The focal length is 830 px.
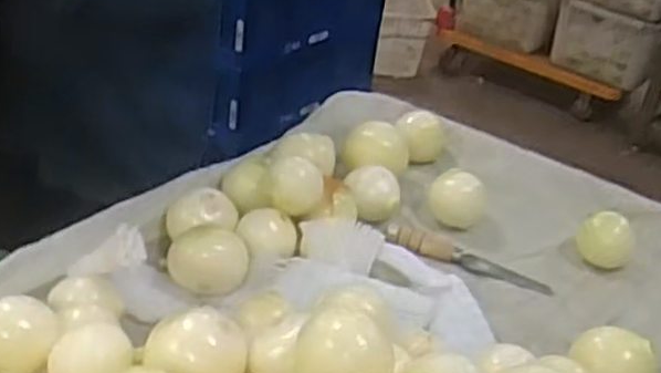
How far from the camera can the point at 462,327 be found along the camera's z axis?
87.0 cm

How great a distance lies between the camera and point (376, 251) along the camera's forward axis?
35.41 inches

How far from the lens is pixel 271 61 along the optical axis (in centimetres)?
222.5

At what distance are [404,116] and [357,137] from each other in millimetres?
113

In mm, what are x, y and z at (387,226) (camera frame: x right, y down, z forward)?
(69, 48, 1006)

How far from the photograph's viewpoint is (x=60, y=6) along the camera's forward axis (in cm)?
106.3

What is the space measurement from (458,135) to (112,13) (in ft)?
1.669

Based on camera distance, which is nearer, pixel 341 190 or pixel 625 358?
pixel 625 358

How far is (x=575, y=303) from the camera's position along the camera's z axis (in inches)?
38.01

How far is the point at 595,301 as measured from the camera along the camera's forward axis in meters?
0.962

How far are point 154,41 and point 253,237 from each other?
1.138 feet

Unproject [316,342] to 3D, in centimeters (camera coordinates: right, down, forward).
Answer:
(-1.0, 11.5, 60.9)

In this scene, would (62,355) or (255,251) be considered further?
(255,251)

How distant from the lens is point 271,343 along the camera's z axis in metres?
0.684

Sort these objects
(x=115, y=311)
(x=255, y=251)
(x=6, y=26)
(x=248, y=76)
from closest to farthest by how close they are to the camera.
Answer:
(x=115, y=311) < (x=255, y=251) < (x=6, y=26) < (x=248, y=76)

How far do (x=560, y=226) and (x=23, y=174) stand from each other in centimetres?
83.2

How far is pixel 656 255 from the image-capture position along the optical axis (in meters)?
1.073

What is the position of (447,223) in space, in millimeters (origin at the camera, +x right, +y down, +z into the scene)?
(146, 46, 1037)

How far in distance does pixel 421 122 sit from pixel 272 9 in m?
1.058

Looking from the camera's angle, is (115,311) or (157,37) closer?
(115,311)

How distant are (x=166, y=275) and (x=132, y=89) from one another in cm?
33.5

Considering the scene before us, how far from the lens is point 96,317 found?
2.453 feet

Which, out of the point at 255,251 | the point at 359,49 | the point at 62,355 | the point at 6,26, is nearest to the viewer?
the point at 62,355
